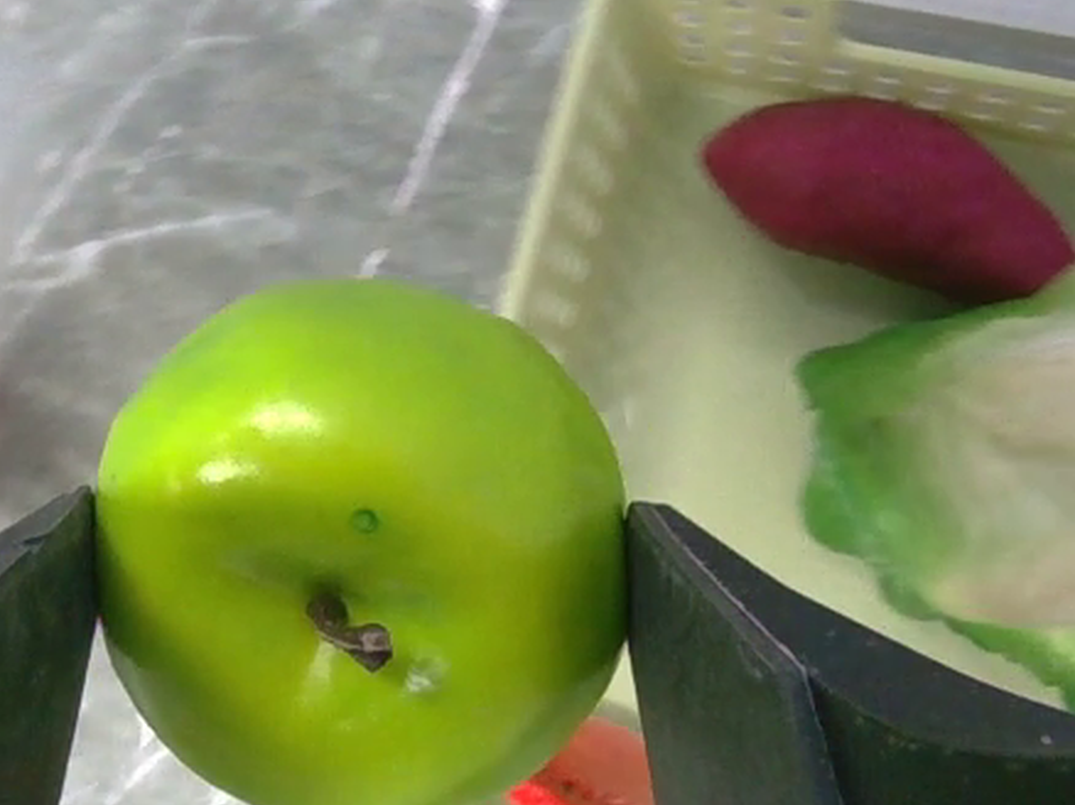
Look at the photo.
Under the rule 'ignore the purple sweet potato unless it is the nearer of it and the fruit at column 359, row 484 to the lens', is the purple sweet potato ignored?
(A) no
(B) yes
(B)
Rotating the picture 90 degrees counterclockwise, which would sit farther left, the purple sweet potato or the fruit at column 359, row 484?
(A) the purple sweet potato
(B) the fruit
(A)
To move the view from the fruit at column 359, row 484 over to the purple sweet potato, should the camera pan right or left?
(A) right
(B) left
(A)
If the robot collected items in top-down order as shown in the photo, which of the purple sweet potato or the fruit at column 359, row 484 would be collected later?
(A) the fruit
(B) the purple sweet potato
(A)
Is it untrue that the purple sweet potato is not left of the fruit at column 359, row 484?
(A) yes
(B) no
(B)
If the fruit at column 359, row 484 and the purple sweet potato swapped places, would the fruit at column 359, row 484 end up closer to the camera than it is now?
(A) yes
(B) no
(B)
